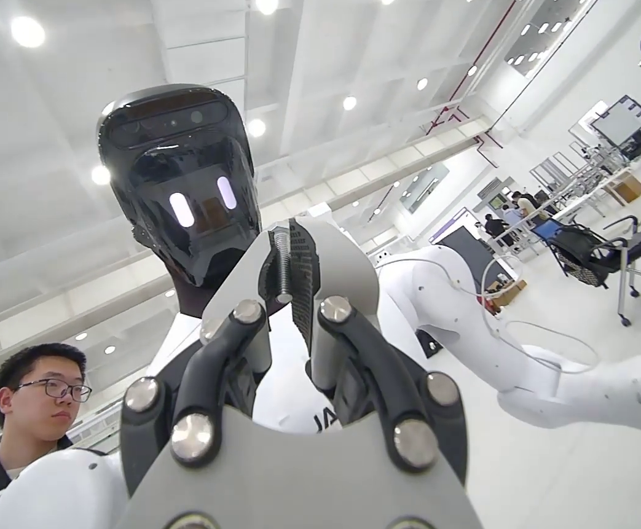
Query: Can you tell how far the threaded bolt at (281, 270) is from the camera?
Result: 0.126 meters
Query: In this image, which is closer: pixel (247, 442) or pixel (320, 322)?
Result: pixel (247, 442)
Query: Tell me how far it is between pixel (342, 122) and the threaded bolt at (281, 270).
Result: 6.160 meters
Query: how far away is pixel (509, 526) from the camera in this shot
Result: 1.388 meters
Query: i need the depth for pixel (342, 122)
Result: 5.600 meters
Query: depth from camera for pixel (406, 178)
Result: 7.426 meters
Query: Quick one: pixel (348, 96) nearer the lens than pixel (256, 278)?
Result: no
